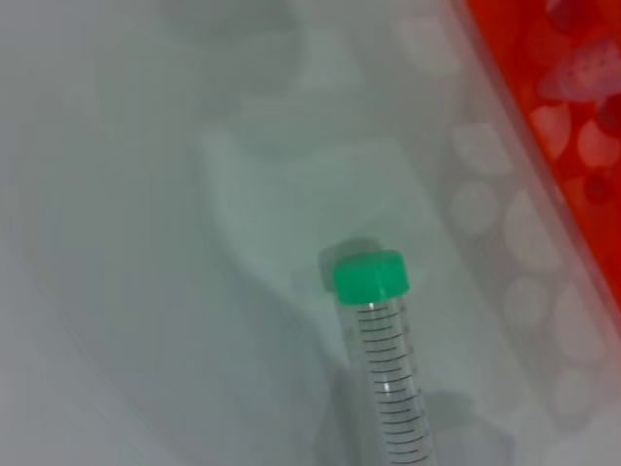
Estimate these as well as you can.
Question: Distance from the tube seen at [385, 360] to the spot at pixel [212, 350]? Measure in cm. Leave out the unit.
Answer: 5.1

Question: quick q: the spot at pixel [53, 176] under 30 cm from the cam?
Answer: yes

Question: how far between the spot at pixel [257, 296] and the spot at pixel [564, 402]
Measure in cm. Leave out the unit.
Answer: 11.5

